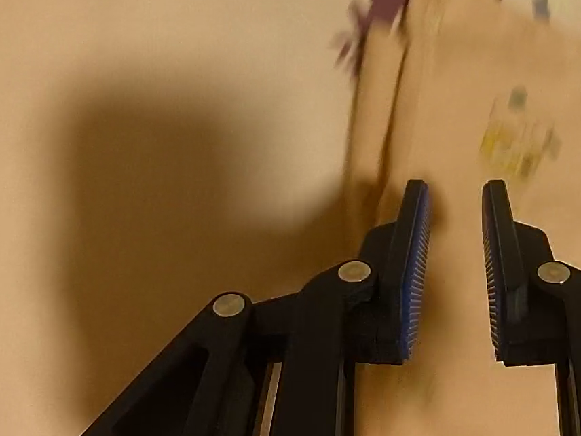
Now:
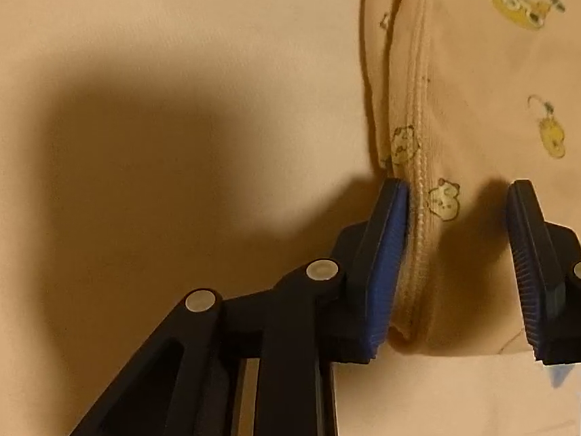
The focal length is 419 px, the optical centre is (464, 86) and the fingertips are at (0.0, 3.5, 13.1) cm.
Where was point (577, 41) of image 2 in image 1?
[570, 183]
